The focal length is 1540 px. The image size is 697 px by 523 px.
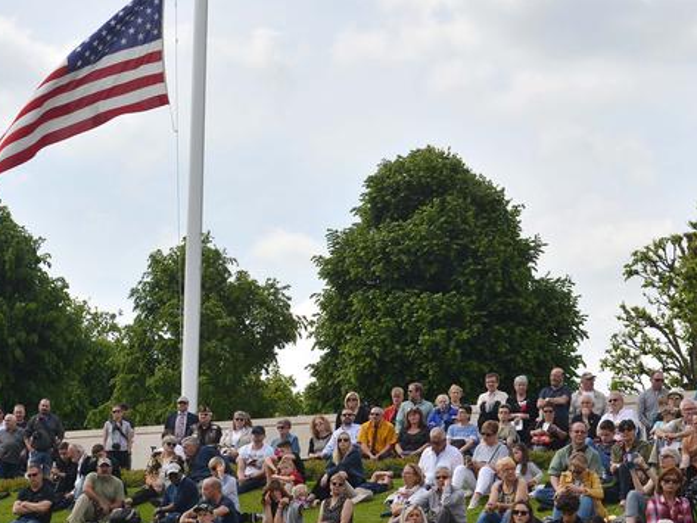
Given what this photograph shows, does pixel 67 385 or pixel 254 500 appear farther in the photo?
pixel 67 385

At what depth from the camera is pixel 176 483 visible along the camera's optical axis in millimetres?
23698

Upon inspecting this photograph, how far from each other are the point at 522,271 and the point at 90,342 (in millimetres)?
15286

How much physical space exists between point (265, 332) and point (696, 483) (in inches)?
1827

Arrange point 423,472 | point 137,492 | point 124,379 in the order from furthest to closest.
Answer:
point 124,379 → point 137,492 → point 423,472

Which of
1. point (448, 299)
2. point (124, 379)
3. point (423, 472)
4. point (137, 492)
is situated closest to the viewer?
point (423, 472)

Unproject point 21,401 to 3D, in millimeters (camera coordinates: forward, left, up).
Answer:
(49399, 10520, -4502)

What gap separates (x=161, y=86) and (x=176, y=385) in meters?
33.7

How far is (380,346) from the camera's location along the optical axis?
46.1m

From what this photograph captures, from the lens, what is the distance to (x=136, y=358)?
60537mm

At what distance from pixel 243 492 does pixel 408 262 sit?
22896 mm

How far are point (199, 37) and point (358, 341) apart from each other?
1978cm

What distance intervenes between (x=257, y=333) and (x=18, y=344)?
55.8 ft

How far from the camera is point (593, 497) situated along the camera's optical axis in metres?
18.7

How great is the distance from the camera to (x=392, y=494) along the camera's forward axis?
2352 centimetres

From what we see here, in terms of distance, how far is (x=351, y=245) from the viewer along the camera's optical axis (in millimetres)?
50069

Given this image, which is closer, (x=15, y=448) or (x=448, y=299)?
(x=15, y=448)

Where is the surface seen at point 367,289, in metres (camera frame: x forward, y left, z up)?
(49.09, -0.61, -0.89)

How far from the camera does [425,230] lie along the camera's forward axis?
48237 mm

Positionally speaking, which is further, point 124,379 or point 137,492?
point 124,379

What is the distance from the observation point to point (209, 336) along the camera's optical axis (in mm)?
62115

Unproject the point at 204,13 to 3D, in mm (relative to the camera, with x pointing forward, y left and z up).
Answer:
(28279, 2652, 4546)

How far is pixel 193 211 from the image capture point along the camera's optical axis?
2748 cm
